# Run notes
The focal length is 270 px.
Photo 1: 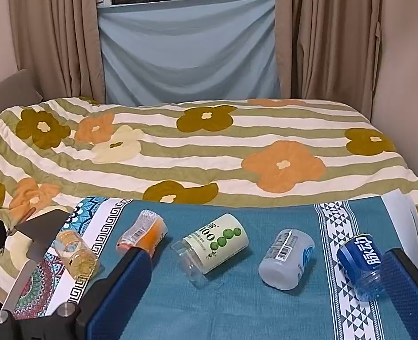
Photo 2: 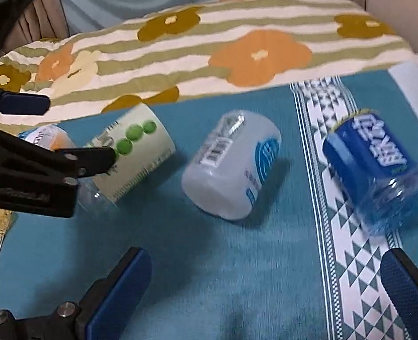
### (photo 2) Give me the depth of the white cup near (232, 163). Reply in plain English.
Approximately 19.4 cm.

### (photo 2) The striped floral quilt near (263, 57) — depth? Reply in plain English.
69.7 cm.

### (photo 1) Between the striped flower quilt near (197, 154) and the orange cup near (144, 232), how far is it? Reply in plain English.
Approximately 62.8 cm.

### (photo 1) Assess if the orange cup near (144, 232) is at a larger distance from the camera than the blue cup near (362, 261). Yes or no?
yes

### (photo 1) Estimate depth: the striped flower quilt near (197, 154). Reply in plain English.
Maybe 102.9 cm.

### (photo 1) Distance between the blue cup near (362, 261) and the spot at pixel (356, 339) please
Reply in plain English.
It comes to 11.3 cm.

